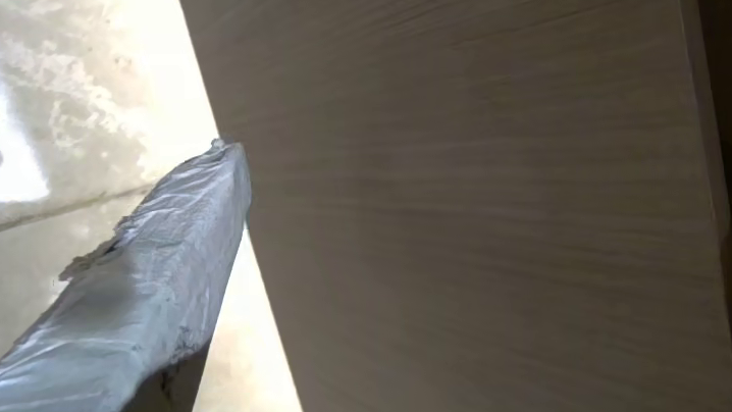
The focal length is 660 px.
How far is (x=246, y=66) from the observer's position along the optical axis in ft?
0.895

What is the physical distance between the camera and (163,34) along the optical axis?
584mm

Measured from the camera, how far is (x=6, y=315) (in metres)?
0.522

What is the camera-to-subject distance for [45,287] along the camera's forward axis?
53.5 cm

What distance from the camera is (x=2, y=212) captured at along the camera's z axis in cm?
52.0

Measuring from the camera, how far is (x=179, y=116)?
1.928 feet

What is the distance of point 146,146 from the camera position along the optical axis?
0.574 meters

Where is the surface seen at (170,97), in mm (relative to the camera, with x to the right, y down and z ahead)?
(-162, -91, 584)

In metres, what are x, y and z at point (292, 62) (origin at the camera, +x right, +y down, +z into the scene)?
(-0.025, -0.050, 0.239)

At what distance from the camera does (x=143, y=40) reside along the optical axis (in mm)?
575

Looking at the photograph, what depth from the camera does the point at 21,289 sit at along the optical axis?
0.526m

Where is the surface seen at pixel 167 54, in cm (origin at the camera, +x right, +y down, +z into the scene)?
(-16.4, -12.7, 58.5)
